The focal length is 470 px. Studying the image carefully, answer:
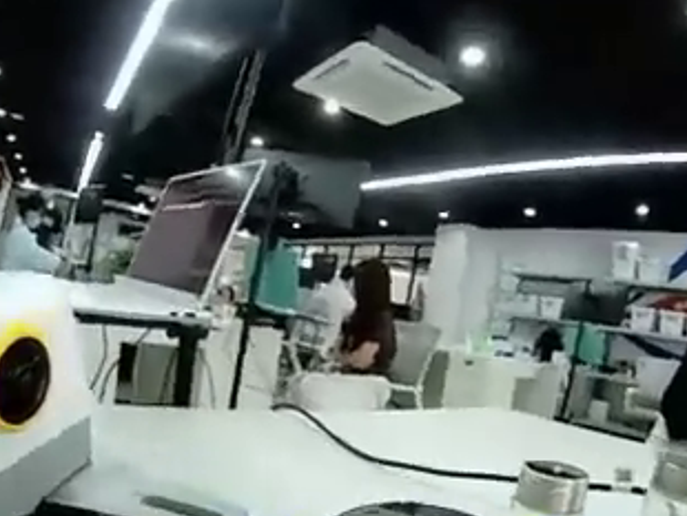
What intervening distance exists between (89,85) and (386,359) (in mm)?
4160

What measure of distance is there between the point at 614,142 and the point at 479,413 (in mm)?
3745

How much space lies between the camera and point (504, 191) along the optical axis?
5.507 m

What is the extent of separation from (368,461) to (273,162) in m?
1.664

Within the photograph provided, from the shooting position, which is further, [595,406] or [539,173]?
[539,173]

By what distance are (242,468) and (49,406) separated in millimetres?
336

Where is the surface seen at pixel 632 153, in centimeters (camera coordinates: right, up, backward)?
(228.8, 92.5, -321.0)

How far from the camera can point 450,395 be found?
3.254m

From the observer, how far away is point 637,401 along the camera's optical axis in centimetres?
321.6

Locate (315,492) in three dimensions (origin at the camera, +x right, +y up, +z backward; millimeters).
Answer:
(-29, -204, -375)

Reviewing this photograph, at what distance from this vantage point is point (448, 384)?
328.6cm

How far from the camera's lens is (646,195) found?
4466 mm

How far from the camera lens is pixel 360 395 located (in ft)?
7.108

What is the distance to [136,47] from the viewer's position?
3072 mm

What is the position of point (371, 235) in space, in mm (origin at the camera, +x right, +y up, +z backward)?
(364, 297, -6235)

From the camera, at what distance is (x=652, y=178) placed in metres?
4.069

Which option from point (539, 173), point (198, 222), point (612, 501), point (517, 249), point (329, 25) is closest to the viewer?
point (612, 501)

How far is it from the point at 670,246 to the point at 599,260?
90.0 centimetres

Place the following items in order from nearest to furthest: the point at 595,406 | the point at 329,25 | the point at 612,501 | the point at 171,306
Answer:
the point at 612,501, the point at 171,306, the point at 329,25, the point at 595,406

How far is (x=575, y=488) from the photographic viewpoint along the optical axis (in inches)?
8.63

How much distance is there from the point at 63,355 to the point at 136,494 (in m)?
0.051

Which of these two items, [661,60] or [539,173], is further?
[539,173]

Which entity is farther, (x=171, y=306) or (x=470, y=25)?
(x=470, y=25)
